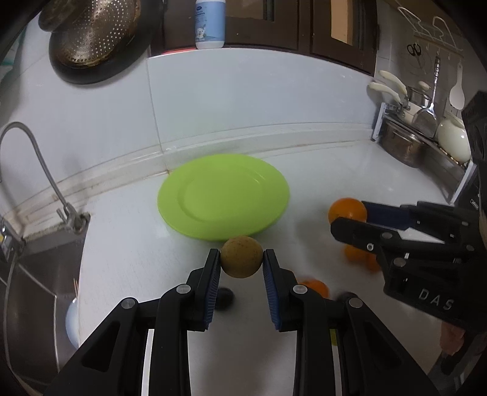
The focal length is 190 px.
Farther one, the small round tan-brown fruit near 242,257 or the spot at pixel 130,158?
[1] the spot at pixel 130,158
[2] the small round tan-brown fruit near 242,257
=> 1
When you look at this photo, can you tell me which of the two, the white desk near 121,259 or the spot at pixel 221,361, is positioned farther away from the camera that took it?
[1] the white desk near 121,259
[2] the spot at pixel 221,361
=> 1
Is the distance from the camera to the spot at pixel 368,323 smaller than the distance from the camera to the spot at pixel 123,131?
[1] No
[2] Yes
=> 2
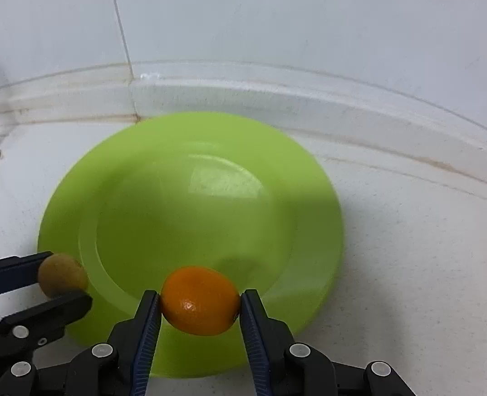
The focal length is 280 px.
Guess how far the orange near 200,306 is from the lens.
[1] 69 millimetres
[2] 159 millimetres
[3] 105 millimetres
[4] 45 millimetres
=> 3
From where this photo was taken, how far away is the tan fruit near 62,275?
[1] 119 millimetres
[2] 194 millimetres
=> 1
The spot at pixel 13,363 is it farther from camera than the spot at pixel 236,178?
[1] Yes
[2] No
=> 2
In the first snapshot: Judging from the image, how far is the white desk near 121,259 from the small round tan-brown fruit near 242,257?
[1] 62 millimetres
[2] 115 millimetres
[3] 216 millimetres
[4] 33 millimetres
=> 3
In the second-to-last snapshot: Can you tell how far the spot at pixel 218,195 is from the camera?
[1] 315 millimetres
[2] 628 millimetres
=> 1
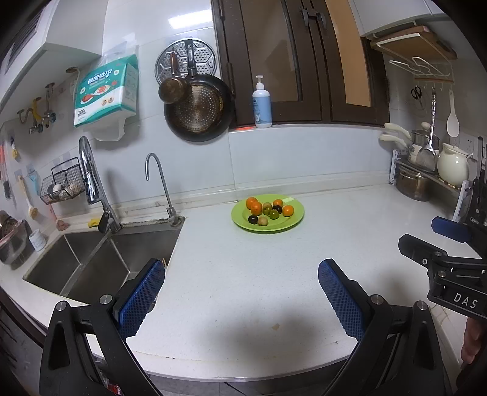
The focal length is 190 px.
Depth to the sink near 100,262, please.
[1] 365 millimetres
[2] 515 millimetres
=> 2
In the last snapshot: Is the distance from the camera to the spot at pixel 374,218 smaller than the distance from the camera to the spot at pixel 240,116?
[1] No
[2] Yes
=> 2
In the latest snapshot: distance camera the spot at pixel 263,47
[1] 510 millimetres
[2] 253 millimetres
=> 1
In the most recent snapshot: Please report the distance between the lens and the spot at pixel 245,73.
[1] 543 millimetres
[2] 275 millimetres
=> 1
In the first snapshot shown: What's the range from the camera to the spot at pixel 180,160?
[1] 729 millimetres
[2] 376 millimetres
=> 2
